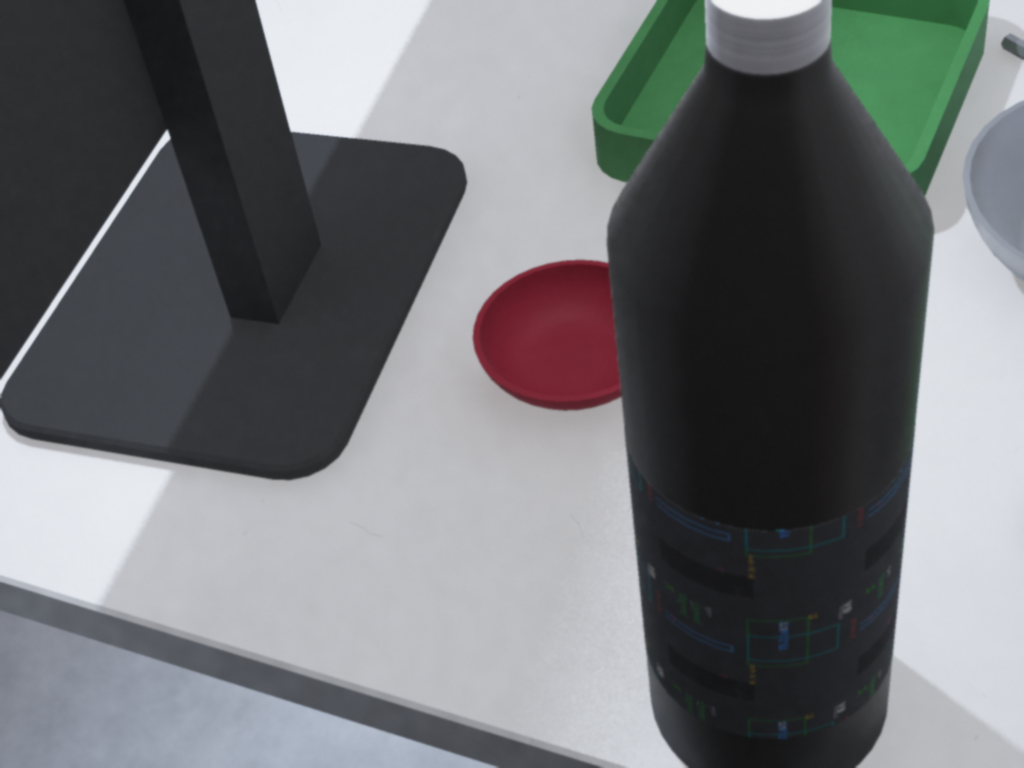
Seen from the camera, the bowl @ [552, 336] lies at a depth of 30 inches.
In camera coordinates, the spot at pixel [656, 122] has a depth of 33 inches.
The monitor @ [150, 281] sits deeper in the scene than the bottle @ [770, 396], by 14 inches.
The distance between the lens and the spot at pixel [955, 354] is 28 inches.
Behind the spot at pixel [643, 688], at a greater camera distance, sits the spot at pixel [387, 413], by 4 inches.
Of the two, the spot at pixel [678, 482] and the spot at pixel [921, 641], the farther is the spot at pixel [921, 641].
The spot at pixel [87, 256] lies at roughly 33 inches from the camera.
